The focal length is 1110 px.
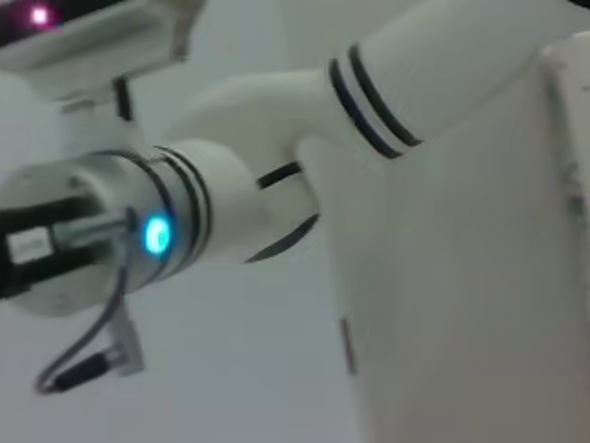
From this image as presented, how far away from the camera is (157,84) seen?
819 millimetres

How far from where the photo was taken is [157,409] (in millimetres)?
832

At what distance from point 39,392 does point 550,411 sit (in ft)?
4.35

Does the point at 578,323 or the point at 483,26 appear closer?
the point at 483,26

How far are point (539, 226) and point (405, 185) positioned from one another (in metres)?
0.24

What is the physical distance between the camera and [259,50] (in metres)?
0.82

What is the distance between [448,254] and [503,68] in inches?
55.95

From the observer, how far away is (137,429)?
0.83 m

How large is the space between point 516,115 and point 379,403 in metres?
0.56

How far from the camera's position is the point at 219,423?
2.729ft

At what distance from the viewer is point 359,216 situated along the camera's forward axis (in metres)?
1.96

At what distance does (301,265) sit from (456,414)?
1213 millimetres

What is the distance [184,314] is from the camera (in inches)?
32.59

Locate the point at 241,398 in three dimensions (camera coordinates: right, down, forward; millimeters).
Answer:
(-40, 131, 831)

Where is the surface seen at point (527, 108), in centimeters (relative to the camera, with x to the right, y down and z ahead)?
(40.8, -20.0, 198.2)

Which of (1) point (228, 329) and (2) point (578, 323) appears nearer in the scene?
(1) point (228, 329)

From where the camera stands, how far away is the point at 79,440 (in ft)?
2.74

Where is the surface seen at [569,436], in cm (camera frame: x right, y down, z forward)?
(46.8, 36.7, 198.3)

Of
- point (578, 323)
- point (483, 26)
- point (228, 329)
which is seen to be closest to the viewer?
point (483, 26)

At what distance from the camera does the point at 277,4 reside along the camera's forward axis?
2.675ft

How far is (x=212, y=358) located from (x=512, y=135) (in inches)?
49.58

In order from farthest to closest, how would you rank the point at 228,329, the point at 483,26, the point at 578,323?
1. the point at 578,323
2. the point at 228,329
3. the point at 483,26
